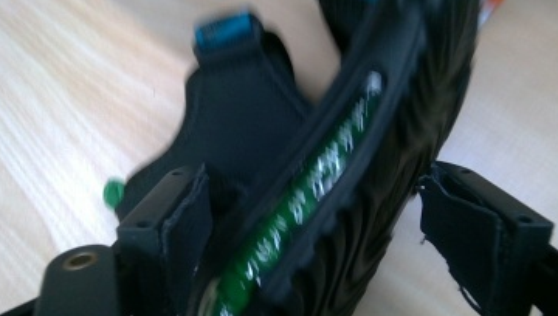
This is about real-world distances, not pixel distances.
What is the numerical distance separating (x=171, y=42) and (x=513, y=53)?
181 millimetres

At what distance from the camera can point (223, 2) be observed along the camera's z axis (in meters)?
0.188

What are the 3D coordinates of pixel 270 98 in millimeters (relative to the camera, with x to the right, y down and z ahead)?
(-3, -20, 116)

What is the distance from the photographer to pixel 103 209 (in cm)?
15.6

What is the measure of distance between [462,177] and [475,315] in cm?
8.8

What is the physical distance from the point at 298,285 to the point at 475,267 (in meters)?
0.042

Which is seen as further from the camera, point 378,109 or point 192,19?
point 192,19

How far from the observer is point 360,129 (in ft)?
0.249

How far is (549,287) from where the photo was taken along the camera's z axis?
62mm

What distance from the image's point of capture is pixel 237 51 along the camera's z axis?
0.387 ft

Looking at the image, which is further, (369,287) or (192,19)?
(192,19)

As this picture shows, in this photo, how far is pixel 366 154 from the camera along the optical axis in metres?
0.082

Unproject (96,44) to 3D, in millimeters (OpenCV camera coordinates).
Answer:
(-98, -61, 183)

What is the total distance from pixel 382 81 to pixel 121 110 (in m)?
0.139

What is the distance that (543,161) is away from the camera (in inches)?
6.07

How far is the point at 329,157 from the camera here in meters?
0.077

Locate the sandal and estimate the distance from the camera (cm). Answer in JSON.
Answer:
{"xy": [365, 120], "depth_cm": 7.5}

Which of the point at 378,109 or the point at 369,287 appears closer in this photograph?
the point at 378,109
